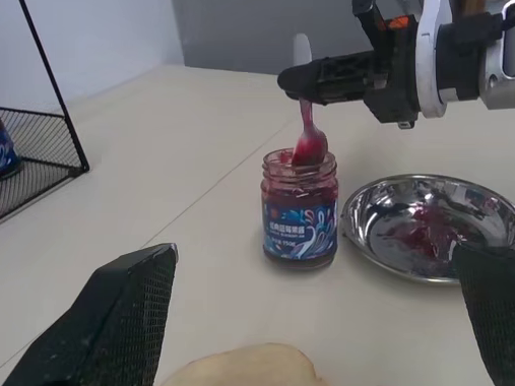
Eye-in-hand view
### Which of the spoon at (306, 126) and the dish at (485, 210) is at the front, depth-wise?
The spoon is closer to the camera.

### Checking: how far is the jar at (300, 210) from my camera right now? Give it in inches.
Roughly 10.9 in from the viewpoint.

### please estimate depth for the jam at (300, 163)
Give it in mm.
Roughly 280 mm.

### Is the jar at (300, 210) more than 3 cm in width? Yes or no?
Yes.

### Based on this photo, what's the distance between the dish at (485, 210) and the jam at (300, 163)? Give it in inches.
I'd say 6.6 in.

